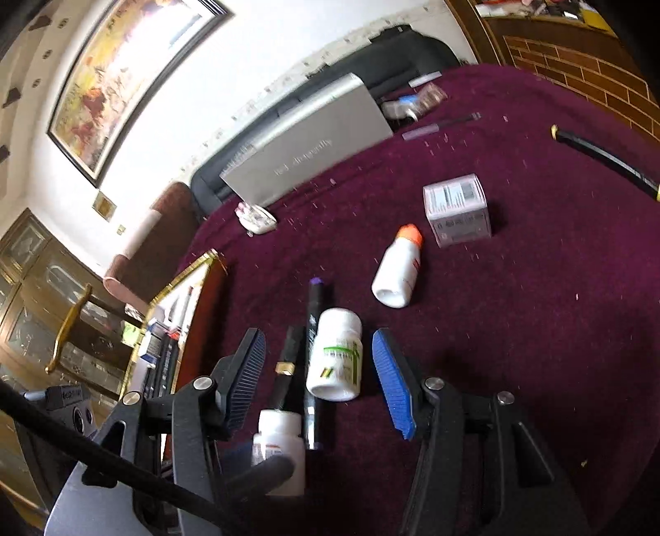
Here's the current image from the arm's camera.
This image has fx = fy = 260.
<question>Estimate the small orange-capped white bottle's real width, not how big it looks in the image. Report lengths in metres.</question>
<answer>0.029 m</answer>
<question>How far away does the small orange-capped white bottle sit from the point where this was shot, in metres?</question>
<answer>0.171 m</answer>
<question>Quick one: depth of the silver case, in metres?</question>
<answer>0.358 m</answer>
